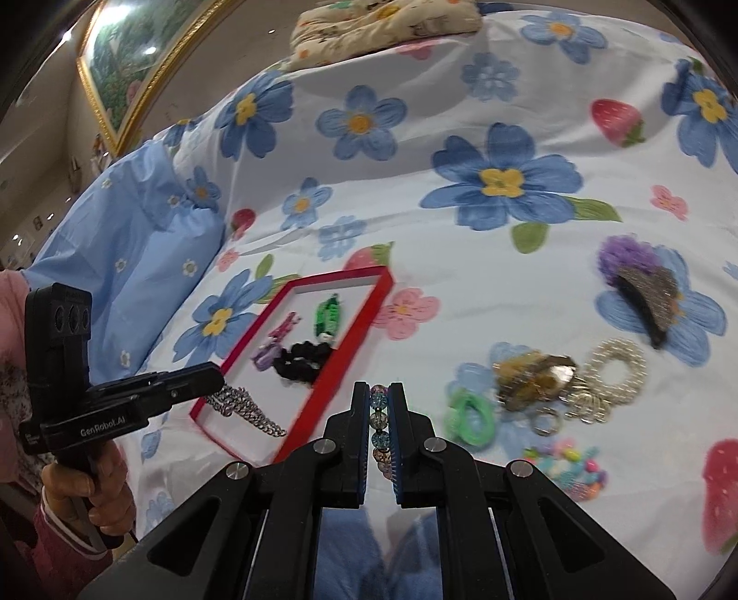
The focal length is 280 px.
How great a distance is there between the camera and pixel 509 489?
0.186 feet

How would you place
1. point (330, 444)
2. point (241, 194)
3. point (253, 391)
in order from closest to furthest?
point (330, 444)
point (253, 391)
point (241, 194)

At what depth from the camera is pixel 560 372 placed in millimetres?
178

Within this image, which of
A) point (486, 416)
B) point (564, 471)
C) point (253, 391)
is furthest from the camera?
point (253, 391)

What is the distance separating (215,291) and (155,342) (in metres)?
0.236

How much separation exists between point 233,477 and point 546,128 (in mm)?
596

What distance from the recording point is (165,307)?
61.9 centimetres

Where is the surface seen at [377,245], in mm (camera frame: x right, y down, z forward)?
(5, -113, 442)

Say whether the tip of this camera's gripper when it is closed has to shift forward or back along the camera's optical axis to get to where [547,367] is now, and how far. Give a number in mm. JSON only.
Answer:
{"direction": "forward", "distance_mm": 39}

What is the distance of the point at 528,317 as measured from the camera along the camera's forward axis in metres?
0.248

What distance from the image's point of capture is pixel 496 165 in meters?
0.425

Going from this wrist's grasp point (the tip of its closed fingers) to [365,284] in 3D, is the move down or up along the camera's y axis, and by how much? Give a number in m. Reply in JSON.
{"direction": "up", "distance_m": 0.082}

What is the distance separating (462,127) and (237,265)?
59.4cm

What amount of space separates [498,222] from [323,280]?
0.921ft

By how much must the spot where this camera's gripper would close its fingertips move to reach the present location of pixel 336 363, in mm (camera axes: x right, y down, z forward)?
(-40, 12, 156)

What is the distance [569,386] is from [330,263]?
429 millimetres

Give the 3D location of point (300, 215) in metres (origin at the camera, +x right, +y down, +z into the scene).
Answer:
(-0.167, -0.227, 0.599)

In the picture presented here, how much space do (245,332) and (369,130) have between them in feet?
1.462

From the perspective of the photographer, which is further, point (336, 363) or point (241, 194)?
point (241, 194)

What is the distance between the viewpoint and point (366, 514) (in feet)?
0.518

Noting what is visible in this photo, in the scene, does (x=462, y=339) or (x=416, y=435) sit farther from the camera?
(x=462, y=339)

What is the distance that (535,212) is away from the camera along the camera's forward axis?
34.6 cm

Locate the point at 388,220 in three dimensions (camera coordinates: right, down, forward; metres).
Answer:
(0.024, -0.167, 0.475)

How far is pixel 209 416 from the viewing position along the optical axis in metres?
0.337

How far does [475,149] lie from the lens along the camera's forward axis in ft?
1.428

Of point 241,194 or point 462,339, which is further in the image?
point 241,194

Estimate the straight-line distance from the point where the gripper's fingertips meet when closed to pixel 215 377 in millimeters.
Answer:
125
